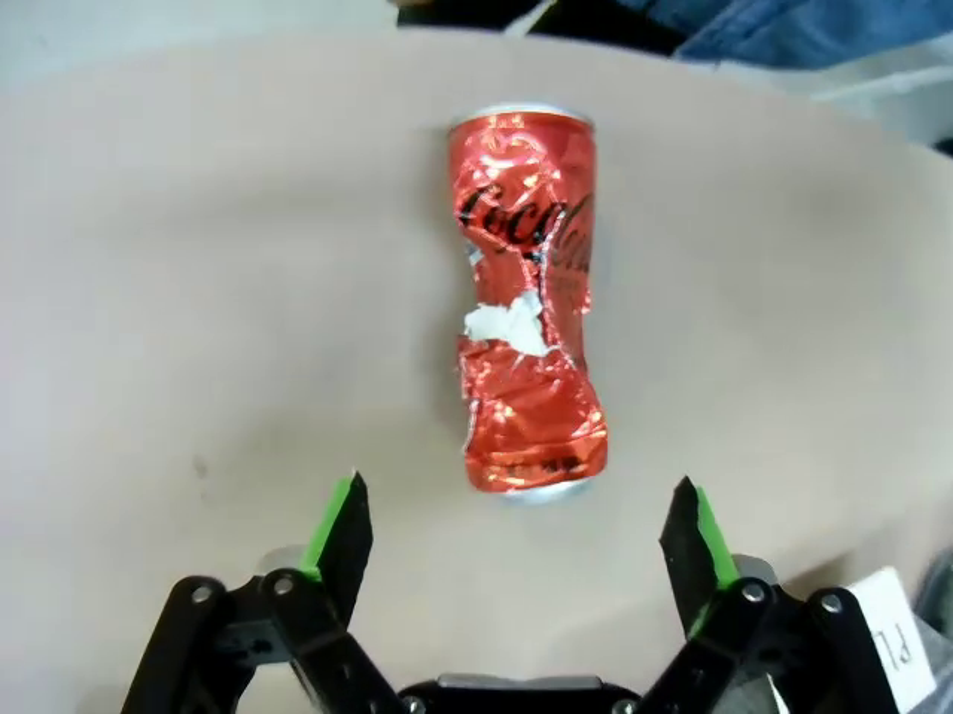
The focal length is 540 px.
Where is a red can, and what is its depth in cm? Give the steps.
Location: (524, 305)
Edge pixels: (520, 106), (536, 488)
Size in pixels = √((536 - 520)² + (488 - 106)²) = 382 px
Actual size ≈ 12.2 cm
Depth = focal length · actual size / size in pixels = 540 · 12.2 / 382 = 17.2 cm
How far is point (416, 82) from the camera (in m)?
0.186
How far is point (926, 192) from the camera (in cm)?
26.4
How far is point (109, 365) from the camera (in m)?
0.177
